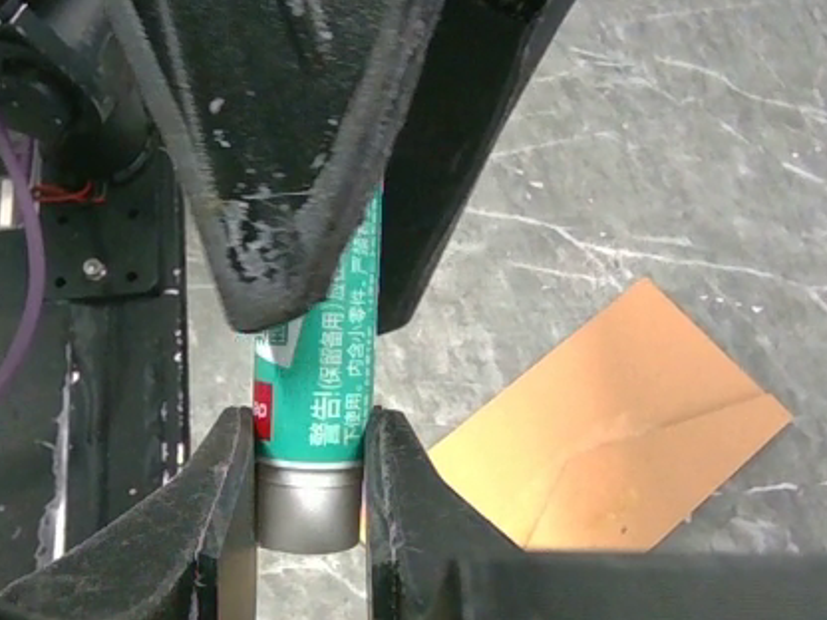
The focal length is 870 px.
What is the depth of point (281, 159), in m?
0.11
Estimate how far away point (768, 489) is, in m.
0.45
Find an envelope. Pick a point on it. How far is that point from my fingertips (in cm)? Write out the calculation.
Where the fingertips would meet: at (324, 430), depth ≈ 14.9 cm
Envelope: at (631, 420), depth ≈ 46.2 cm
Ahead = object depth - fingertip depth = 46.2 - 14.9 = 31.3 cm
Right of the fingertips ≈ 15.2 cm
Down from the fingertips ≈ 3.4 cm
Distance = √(ahead² + right² + down²) = √(31.3² + 15.2² + 3.4²) = 35.0 cm
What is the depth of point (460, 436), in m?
0.46
